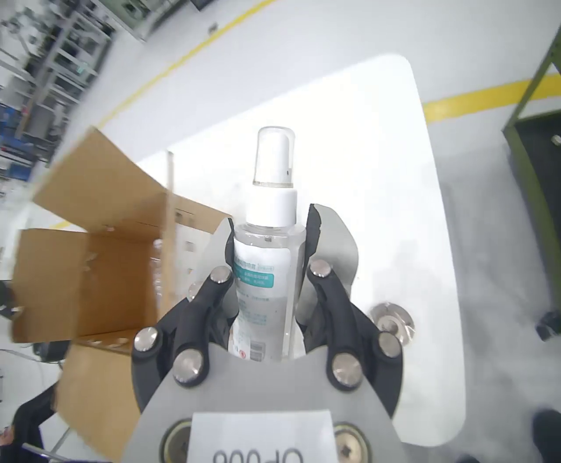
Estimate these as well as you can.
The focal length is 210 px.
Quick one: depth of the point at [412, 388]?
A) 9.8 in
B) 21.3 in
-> A
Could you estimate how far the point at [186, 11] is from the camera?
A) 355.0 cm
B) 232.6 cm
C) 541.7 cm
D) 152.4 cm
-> B
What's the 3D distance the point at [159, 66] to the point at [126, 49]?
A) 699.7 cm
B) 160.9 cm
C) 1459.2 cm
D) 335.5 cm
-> B
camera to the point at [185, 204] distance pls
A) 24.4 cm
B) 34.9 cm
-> B
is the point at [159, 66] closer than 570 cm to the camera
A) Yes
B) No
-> A
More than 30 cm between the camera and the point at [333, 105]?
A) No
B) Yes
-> B
